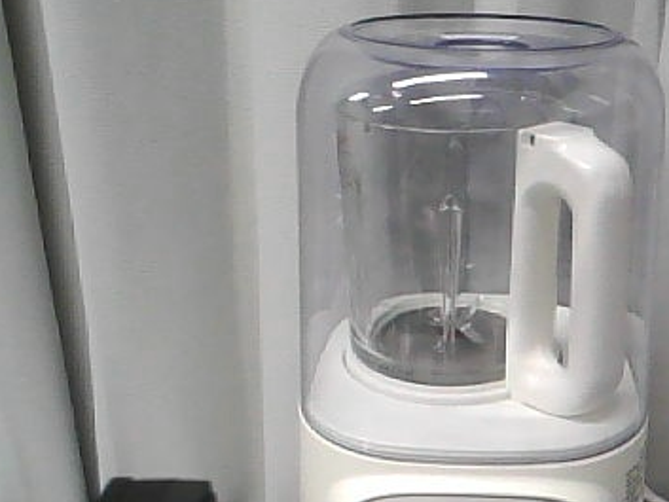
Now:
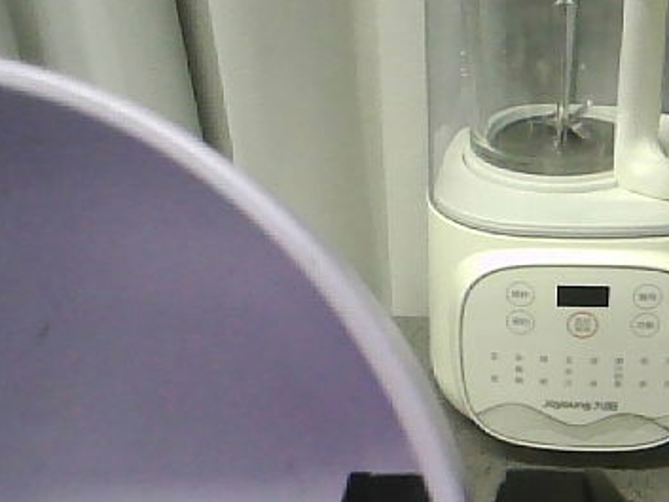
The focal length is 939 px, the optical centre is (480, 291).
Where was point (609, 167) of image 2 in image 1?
[500, 376]
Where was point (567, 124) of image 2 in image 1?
[455, 323]
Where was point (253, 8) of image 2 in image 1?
[117, 185]
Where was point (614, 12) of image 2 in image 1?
[504, 217]
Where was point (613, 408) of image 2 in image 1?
out of view
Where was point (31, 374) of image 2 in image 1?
out of view
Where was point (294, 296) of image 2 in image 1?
out of view
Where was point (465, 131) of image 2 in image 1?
[345, 323]
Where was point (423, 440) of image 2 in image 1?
moved
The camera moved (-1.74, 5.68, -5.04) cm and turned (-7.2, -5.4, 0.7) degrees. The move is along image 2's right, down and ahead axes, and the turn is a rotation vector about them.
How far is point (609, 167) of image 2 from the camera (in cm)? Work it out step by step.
Same point in image 1: (500, 376)
Lens distortion: small
With the camera's turn undone = (500, 376) rotated by (7.2, 5.4, -0.7) degrees = (589, 257)
Parallax in y = 257 − 167 = 90 px
Pixels from centre = 257 − 291 = -34 px
Depth = (focal length × move down − pixels from centre × move ahead) ÷ parallax = (939 × 5.68 − (-34) × (-5.04)) ÷ 90 = (5333.52 − 171.36) ÷ 90 = 5162.16 ÷ 90 = 57.4 cm
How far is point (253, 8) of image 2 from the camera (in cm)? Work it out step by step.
Same point in image 1: (117, 185)
Lens distortion: small
With the camera's turn undone = (117, 185) rotated by (7.2, 5.4, -0.7) degrees = (207, 72)
Parallax in y = 72 − 8 = 64 px
Pixels from centre = 72 − 291 = -219 px
Depth = (focal length × move down − pixels from centre × move ahead) ÷ parallax = (939 × 5.68 − (-219) × (-5.04)) ÷ 64 = (5333.52 − 1103.76) ÷ 64 = 4229.76 ÷ 64 = 66.1 cm
